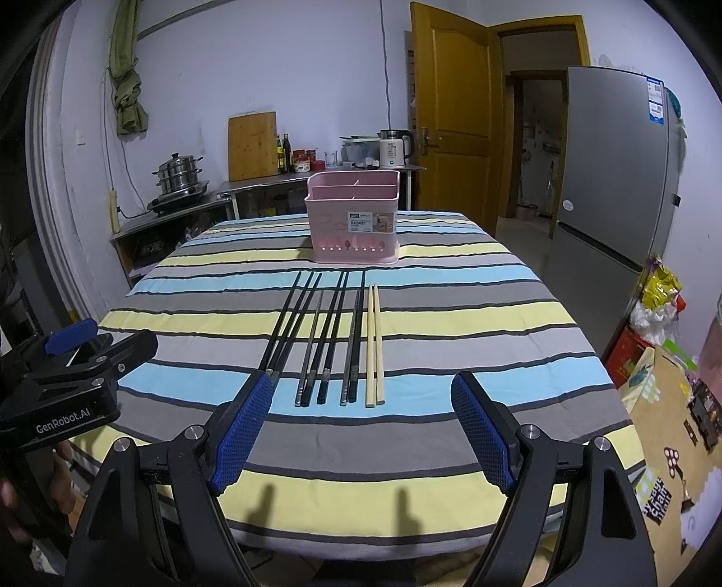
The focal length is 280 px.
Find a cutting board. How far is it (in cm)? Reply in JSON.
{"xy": [252, 133], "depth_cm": 141.2}
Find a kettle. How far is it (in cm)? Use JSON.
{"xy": [392, 145], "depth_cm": 137.9}
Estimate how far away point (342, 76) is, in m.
1.42
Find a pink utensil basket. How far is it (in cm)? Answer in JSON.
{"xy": [352, 208], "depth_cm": 40.6}
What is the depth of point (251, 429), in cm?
8.8
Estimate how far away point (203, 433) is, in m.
0.07
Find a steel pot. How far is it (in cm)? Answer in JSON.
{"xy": [179, 172], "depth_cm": 114.3}
